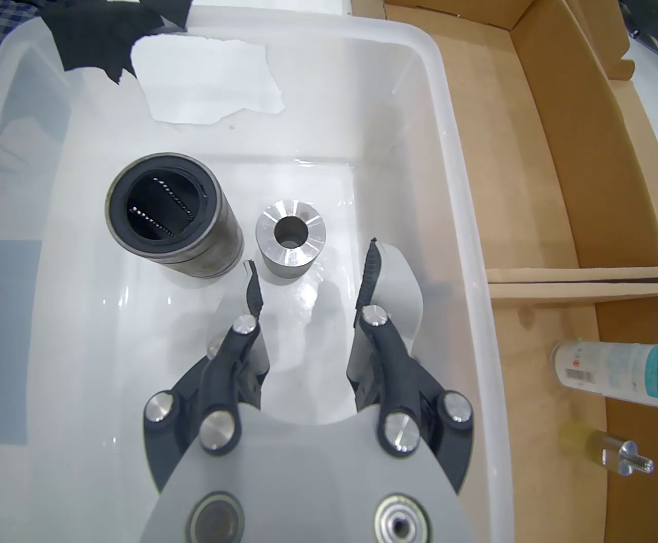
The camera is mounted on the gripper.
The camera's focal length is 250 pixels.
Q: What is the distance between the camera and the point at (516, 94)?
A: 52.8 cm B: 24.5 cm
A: B
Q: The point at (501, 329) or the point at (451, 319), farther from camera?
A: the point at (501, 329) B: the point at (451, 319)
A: A
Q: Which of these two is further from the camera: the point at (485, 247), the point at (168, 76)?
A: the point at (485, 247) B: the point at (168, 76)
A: A
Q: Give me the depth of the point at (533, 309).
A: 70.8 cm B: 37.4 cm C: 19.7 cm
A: C
